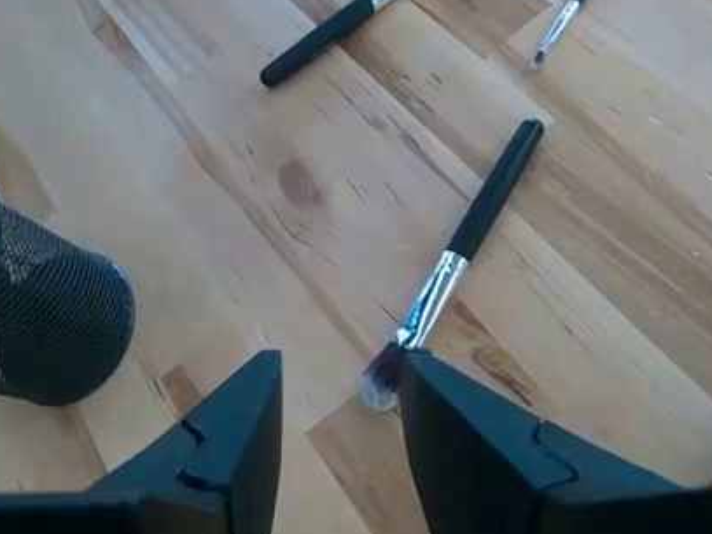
[INFO] the black-handled brush seen at (460, 258) lateral side relative to the gripper: Right.
[INFO] the black-handled brush seen at (460, 258) depth along approach from the jaw tips: 133 mm.
